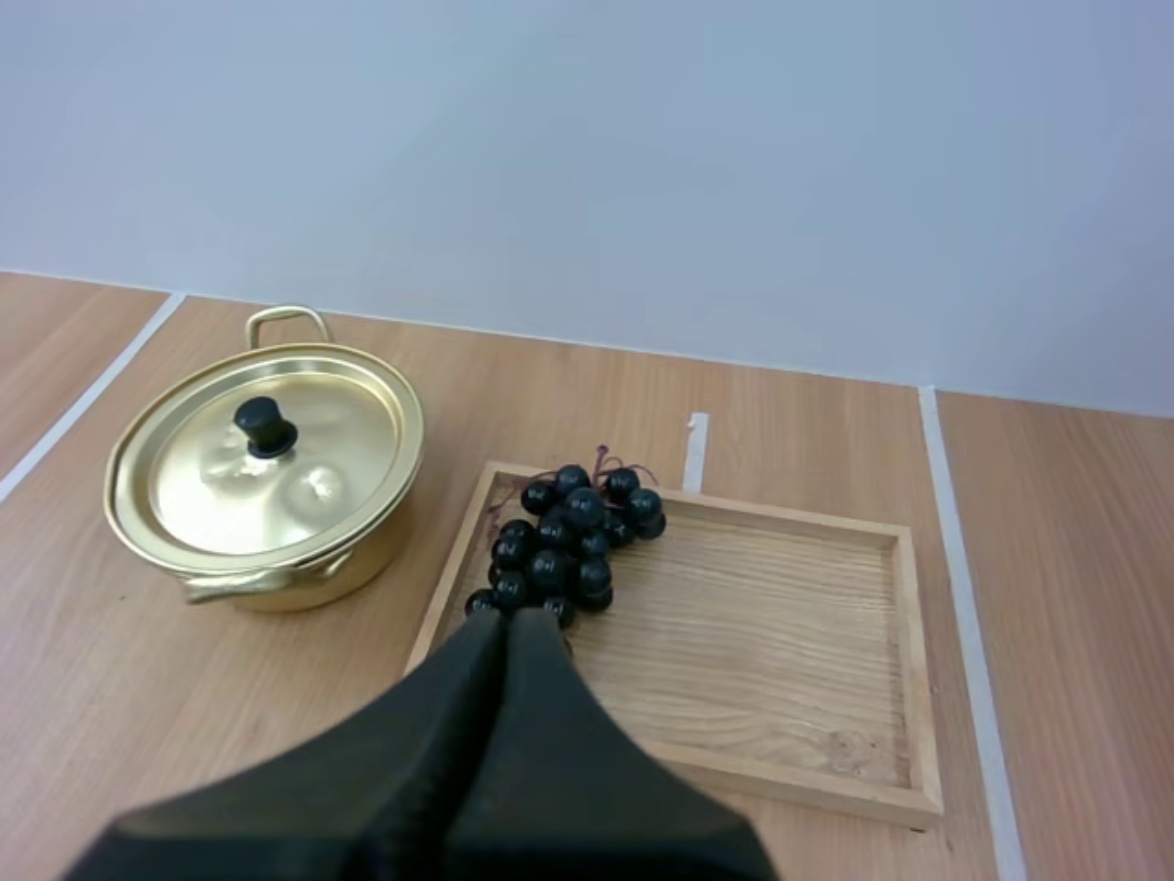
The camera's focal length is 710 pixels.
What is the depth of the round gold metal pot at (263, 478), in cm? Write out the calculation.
Physical size ~ 16.4 cm
Edges: (177, 575), (387, 365)
Apparent size = sqrt((387 - 177)**2 + (575 - 365)**2) = 297 px
Distance = focal length * physical size / apparent size = 710 * 16.4 / 297 = 39.2 cm
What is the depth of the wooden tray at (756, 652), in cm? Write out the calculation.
Physical size ~ 15.9 cm
Edges: (744, 790), (788, 510)
Apparent size = sqrt((788 - 744)**2 + (790 - 510)**2) = 283 px
Distance = focal length * physical size / apparent size = 710 * 15.9 / 283 = 39.9 cm
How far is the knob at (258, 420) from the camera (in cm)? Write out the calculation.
Physical size ~ 3.2 cm
Edges: (245, 404), (282, 452)
Apparent size = sqrt((282 - 245)**2 + (452 - 404)**2) = 61 px
Distance = focal length * physical size / apparent size = 710 * 3.2 / 61 = 37.2 cm
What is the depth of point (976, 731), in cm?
36.2
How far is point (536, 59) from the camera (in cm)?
40.6
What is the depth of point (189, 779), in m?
0.349
